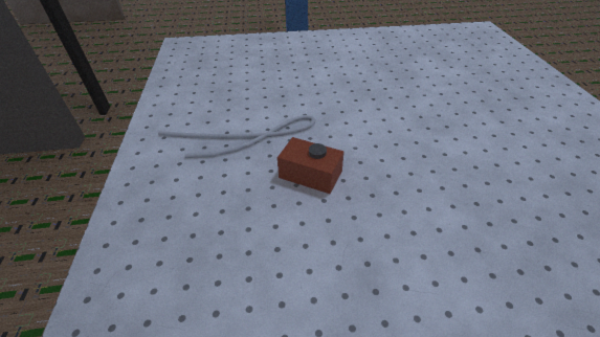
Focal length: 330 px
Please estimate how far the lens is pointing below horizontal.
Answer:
44 deg
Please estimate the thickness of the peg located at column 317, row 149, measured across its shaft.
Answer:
21 millimeters
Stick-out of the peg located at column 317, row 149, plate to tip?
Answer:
6 millimeters
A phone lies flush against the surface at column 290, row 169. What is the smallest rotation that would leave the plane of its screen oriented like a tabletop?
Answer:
90 deg
